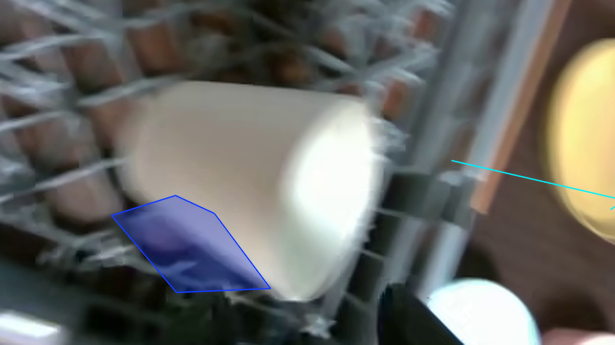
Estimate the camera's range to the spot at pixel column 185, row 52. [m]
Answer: Depth: 0.277 meters.
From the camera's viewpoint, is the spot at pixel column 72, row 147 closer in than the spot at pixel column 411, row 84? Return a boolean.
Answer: True
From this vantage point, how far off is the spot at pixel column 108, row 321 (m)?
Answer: Roughly 0.246 meters from the viewpoint.
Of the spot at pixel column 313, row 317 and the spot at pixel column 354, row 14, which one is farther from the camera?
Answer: The spot at pixel column 354, row 14 is the more distant one.
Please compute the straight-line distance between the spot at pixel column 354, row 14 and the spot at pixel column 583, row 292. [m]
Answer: Estimated: 0.334 meters.
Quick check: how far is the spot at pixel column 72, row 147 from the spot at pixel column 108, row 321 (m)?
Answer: They're about 0.101 meters apart.
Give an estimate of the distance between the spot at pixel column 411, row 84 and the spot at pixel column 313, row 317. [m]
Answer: That's roughly 0.189 meters.
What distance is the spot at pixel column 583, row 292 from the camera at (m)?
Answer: Somewhere near 0.417 meters.
